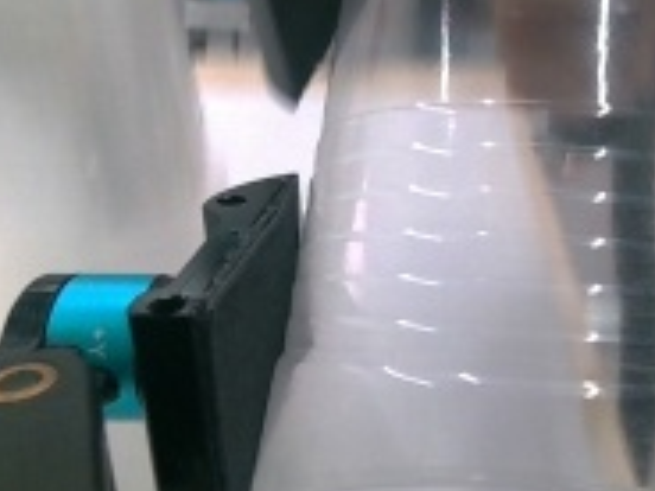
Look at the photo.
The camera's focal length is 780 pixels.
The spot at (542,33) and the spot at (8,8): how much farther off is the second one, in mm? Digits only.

88

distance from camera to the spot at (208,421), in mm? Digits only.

79

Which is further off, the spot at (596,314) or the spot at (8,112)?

spot at (8,112)

